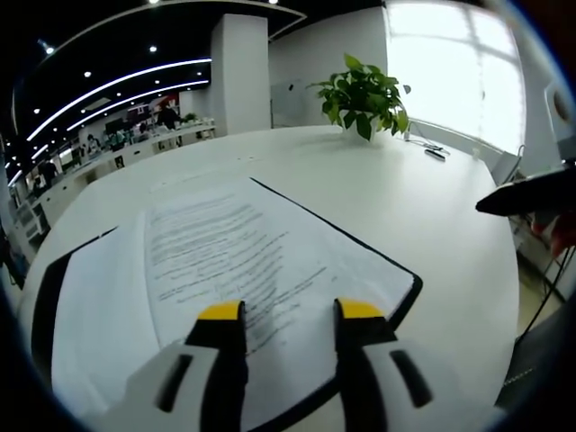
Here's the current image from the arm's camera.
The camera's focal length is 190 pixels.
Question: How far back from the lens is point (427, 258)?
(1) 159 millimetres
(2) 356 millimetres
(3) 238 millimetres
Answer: (1)

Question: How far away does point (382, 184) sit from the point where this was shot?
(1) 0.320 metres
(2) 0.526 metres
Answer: (1)

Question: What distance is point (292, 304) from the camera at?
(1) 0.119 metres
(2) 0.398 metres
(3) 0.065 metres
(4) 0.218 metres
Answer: (1)

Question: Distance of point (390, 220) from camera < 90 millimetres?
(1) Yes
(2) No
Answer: (2)

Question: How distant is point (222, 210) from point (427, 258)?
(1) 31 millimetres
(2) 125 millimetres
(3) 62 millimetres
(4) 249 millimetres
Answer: (4)

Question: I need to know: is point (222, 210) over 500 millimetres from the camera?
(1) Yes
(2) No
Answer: (2)

